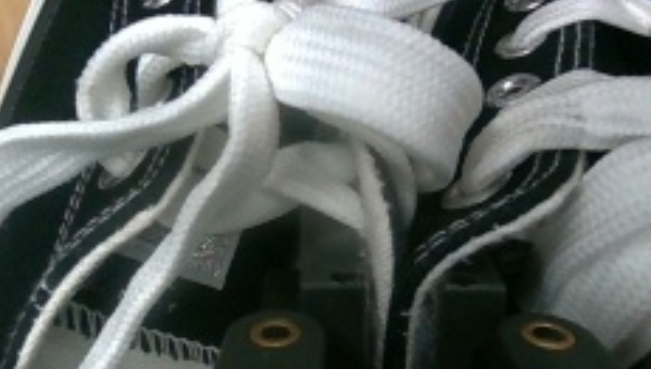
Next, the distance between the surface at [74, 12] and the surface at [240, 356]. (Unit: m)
~0.080 m
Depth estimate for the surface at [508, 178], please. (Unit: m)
Its depth is about 0.092 m.
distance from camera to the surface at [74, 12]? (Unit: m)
The camera is 0.116 m from the surface at [74, 12].
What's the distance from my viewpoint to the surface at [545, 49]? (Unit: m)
I'd estimate 0.111 m.
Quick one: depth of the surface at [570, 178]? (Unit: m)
Its depth is about 0.089 m.
